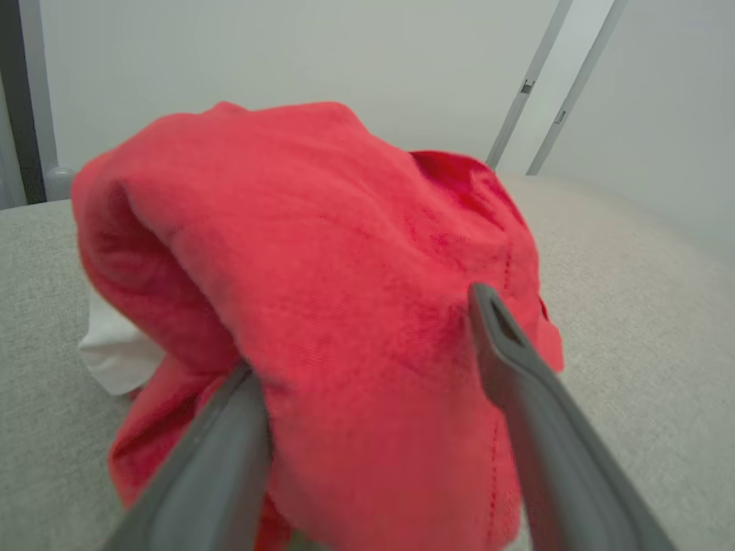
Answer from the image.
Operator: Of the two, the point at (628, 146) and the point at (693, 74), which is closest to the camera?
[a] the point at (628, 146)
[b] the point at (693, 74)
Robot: [b]
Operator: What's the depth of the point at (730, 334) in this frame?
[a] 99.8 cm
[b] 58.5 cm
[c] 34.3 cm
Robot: [c]
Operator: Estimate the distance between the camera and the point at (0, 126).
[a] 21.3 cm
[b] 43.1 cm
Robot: [b]
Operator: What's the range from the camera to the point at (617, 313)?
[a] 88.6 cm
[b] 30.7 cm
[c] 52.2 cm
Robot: [b]
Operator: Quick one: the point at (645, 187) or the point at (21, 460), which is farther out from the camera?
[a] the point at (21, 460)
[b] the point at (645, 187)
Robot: [b]
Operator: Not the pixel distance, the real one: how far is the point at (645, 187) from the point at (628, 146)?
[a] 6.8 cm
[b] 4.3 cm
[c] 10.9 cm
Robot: [c]
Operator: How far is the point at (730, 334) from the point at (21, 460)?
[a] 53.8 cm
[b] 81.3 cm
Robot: [a]
